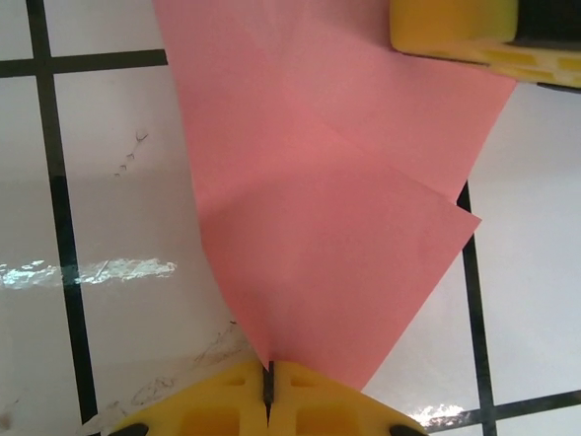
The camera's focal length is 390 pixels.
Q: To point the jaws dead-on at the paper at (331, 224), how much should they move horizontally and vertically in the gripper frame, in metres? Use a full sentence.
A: To center the paper at (331, 224) on the tool axis, the gripper moves 0.015 metres to the right and 0.033 metres up.
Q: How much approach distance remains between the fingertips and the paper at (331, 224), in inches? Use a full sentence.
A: Moving straight along its axis, the tool tip reaches the level of the paper at (331, 224) after 0.7 inches.
